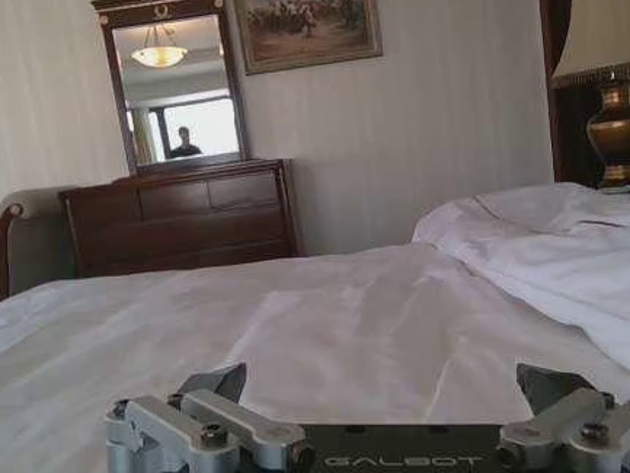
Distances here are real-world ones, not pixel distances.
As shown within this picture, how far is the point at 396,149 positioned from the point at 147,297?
240.6 cm

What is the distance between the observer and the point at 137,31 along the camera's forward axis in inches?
128.31

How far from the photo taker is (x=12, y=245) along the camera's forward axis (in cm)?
278.2

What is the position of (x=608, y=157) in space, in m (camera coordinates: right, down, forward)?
(1.095, -0.294, 2.048)

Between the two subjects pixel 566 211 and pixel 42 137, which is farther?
pixel 42 137

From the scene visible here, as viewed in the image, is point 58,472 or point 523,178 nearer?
point 58,472

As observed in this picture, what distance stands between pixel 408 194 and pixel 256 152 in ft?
3.022

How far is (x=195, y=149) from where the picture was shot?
3351 mm

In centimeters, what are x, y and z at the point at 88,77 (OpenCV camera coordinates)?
(-128.9, -90.6, 335.0)

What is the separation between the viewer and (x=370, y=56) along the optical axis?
10.699 ft

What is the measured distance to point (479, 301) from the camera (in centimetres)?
80.6

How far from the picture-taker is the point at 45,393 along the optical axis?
28.05 inches

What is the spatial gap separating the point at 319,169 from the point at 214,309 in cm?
244.3

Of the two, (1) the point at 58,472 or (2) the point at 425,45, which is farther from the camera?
(2) the point at 425,45

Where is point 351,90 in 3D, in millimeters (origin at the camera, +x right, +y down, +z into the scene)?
(214, -841, 3299)

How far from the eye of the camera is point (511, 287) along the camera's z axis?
2.606ft

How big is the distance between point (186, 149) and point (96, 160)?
0.538 m

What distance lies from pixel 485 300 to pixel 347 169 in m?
2.593

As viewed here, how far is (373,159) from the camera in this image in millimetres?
3343

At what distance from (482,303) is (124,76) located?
299.3 cm

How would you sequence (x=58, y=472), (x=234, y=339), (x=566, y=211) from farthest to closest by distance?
1. (x=566, y=211)
2. (x=234, y=339)
3. (x=58, y=472)

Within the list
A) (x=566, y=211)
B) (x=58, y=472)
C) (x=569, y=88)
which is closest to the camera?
(x=58, y=472)

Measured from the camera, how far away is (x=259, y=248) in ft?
9.725
